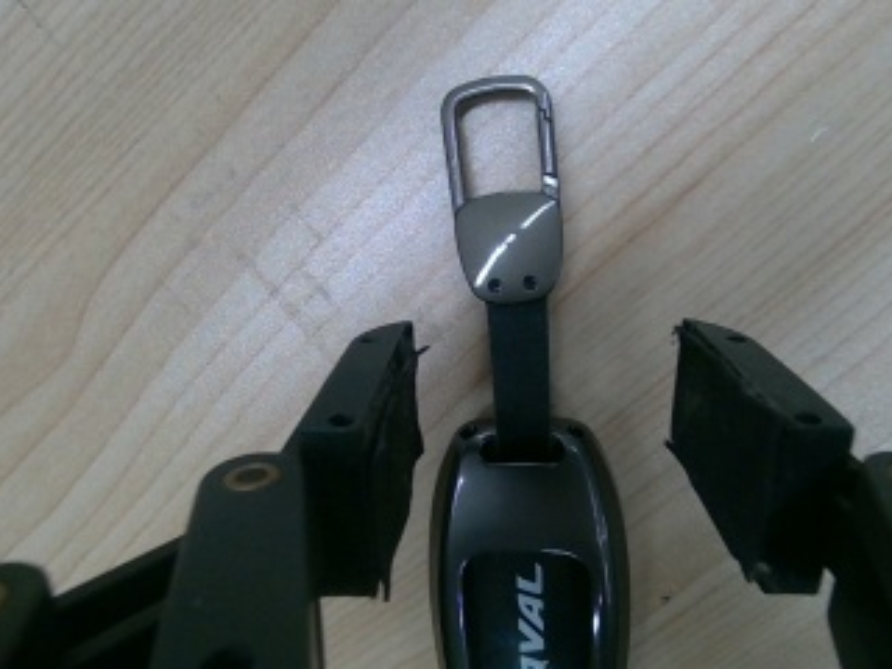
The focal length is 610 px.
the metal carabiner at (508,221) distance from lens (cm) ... 11
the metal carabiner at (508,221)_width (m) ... 0.02
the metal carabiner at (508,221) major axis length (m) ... 0.04
